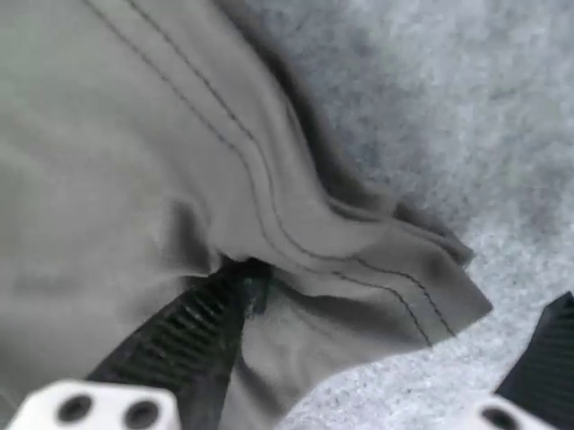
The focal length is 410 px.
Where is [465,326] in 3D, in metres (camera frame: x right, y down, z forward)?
(0.056, 0.036, 0.125)

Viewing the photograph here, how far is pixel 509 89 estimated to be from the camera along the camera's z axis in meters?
0.093

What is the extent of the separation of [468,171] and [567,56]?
0.032 metres

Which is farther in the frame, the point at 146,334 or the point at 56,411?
the point at 146,334

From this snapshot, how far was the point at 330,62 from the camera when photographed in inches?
3.57

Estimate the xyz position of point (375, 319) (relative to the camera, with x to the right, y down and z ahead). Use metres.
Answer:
(0.028, 0.033, 0.123)

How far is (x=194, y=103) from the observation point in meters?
0.096

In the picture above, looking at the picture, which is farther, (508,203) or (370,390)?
(370,390)

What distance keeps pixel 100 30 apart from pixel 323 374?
118mm

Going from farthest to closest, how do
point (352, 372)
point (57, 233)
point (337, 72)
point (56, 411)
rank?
1. point (352, 372)
2. point (57, 233)
3. point (337, 72)
4. point (56, 411)

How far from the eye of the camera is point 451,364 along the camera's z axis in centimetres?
13.8

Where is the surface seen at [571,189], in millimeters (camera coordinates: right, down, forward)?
(75, -5, 105)

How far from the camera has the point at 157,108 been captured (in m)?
0.098

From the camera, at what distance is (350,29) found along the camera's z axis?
0.087 meters

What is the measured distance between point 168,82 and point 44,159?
1.61 inches

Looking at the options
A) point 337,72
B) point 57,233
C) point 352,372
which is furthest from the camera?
point 352,372

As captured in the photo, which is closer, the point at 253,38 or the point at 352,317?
the point at 253,38

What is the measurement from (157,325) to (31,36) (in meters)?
0.070

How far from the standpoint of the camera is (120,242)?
0.391 feet

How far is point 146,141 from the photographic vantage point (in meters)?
0.103

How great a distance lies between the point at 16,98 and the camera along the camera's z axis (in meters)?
0.098

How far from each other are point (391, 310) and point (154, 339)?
68 millimetres

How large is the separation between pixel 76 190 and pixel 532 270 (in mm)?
130
